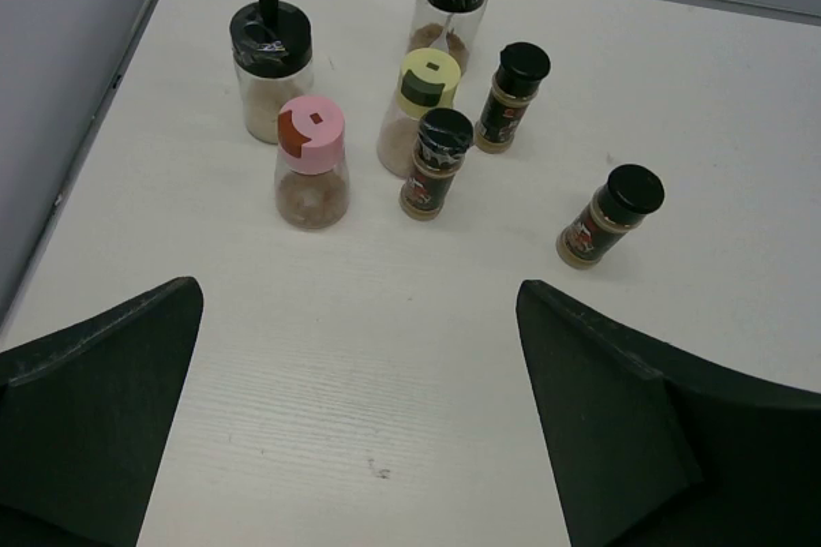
Before grasping the black flip cap near (x=632, y=195), should you move the gripper right? True or false?
Answer: True
Before grasping the pink-capped jar, should you move the gripper right? True or false?
Answer: False
Distance from the jaw tips to the black flip cap near (x=632, y=195) along the approach axis? Reply in plain English.
Answer: About 0.168 m.
Estimate depth: the pink-capped jar. Reply in plain English.
Answer: Around 0.372 m.
